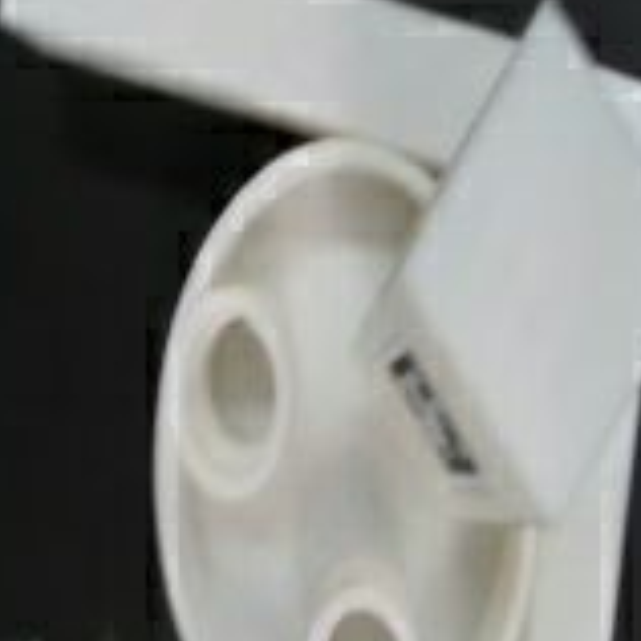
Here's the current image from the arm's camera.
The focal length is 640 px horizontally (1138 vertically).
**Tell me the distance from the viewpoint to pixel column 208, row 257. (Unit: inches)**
6.6 in or so.

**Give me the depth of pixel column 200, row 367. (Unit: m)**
Looks like 0.181 m.

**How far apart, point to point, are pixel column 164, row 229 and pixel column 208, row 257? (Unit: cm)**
It comes to 3.6 cm.

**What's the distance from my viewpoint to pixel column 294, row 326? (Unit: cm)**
18.8 cm or so.

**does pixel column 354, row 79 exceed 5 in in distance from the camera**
Yep

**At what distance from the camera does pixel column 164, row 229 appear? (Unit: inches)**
I'd say 7.8 in.

